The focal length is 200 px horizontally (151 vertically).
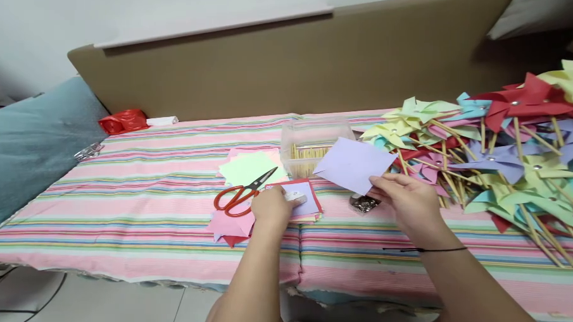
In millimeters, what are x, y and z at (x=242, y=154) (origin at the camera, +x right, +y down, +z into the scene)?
(-132, -25, 592)

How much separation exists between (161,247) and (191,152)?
14.73 inches

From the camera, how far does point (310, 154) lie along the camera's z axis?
0.59 meters

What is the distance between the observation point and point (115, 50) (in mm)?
646

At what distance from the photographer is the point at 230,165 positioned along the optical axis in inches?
21.95

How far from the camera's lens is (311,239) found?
1.307 feet

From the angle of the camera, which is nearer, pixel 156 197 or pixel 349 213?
pixel 349 213

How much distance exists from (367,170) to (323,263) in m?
0.22

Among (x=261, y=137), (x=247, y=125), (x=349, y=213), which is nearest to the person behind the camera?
(x=349, y=213)

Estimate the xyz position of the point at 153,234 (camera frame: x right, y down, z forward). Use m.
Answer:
(-0.286, 0.209, 0.393)

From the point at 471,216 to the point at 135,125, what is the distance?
109.2 centimetres

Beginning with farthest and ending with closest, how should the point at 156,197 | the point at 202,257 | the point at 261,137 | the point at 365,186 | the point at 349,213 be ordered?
the point at 261,137
the point at 156,197
the point at 349,213
the point at 202,257
the point at 365,186

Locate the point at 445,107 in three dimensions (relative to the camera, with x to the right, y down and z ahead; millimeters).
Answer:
(305, -138, 451)

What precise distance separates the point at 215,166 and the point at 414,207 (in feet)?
1.53

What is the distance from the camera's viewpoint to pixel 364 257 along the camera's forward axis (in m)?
0.36

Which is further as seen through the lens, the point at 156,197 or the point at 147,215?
the point at 156,197

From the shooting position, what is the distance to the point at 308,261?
363 millimetres

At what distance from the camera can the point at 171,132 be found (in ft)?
2.51

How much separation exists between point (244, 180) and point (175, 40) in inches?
26.18

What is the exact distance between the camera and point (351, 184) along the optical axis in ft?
1.10

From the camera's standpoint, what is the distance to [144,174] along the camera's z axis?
56.0 cm

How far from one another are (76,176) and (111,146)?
0.617 ft

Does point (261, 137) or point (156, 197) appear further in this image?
point (261, 137)
